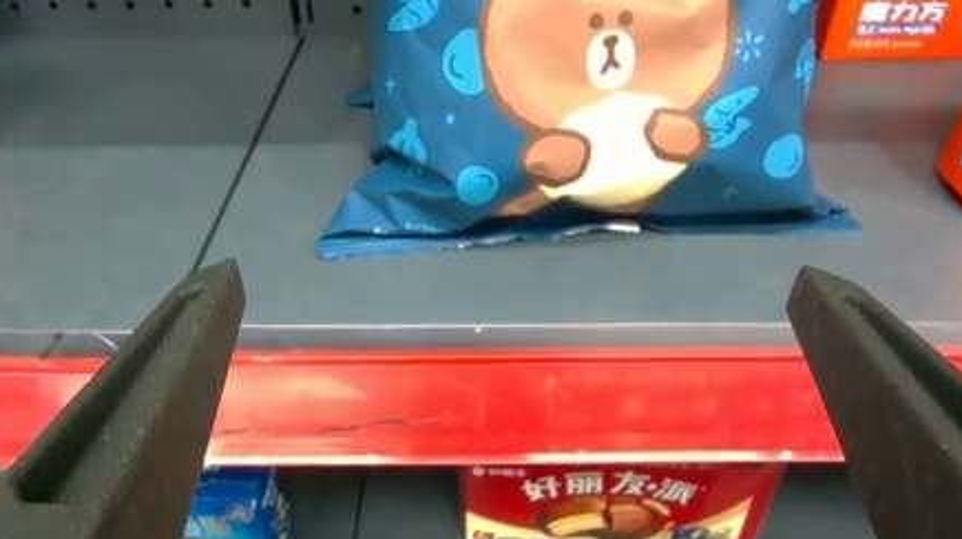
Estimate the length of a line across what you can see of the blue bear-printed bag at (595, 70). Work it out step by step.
Physical span ~ 15.6 cm
Opposite edges: (372, 84), (815, 58)
Span in pixels = sqrt((815 - 372)**2 + (84 - 58)**2) = 444 px
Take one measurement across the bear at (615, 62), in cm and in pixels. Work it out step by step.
Physical span ~ 8.0 cm
Opposite edges: (485, 62), (728, 62)
Span in pixels = 728 - 485 = 243 px
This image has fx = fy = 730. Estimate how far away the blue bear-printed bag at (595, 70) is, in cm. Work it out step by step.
Depth = focal length * physical span / span in pixels = 730 * 15.6 / 444 = 25.6 cm
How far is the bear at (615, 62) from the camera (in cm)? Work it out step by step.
Depth = focal length * physical span / span in pixels = 730 * 8.0 / 243 = 24.0 cm
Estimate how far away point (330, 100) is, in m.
0.38
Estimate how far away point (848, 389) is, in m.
0.11
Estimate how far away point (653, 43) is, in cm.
23.5
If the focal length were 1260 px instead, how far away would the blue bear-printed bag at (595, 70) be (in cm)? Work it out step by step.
Depth = focal length * physical span / span in pixels = 1260 * 15.6 / 444 = 44.3 cm
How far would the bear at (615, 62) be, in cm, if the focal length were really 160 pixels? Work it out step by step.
Depth = focal length * physical span / span in pixels = 160 * 8.0 / 243 = 5.3 cm
